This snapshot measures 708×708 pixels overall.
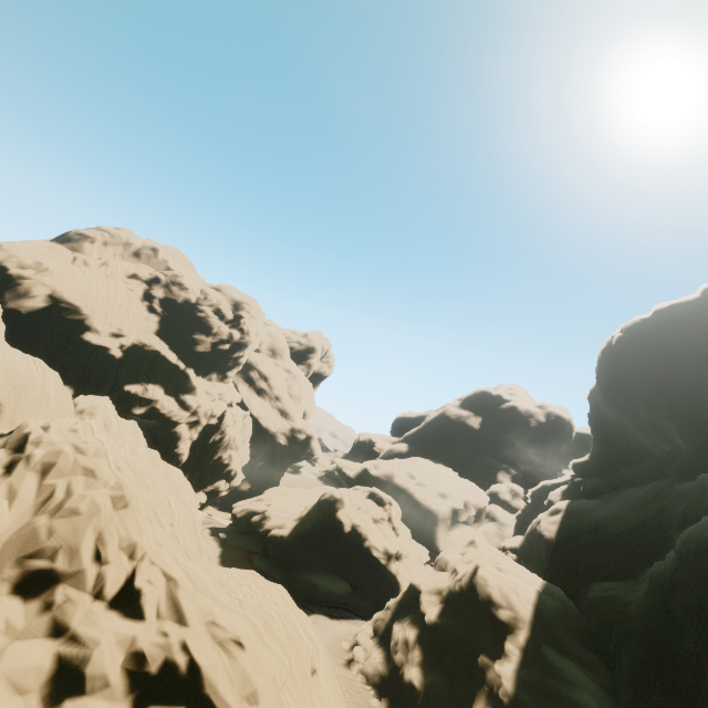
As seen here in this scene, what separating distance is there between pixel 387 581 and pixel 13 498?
3997cm

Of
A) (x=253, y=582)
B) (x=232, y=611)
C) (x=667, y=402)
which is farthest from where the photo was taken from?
(x=667, y=402)

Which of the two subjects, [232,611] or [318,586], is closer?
[232,611]

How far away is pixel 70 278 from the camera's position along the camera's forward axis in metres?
46.2

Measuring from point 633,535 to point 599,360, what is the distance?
2317 centimetres

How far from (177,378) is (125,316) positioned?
1160 centimetres

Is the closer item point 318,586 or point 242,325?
point 318,586

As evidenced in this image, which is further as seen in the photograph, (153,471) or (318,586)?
(318,586)

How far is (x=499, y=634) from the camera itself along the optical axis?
88.3 feet

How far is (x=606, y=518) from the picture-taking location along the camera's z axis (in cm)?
3803

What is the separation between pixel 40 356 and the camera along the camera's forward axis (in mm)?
43906

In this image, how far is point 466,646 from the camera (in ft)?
88.6

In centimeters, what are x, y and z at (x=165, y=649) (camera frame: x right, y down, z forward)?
(-591, 927, 1109)

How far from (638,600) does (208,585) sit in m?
30.1

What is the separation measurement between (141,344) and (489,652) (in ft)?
177

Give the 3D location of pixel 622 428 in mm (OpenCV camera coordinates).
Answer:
(36328, 10112, 47938)

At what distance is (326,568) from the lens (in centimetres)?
4338

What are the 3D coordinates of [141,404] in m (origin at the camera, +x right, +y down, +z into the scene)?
(-30.38, 7.18, 50.50)

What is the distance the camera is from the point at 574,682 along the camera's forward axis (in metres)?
23.2

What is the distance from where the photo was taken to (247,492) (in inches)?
2788

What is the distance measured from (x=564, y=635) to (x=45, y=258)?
225ft

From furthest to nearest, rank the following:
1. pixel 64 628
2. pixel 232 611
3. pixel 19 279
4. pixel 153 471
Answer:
pixel 19 279, pixel 153 471, pixel 232 611, pixel 64 628

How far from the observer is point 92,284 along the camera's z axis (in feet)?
160
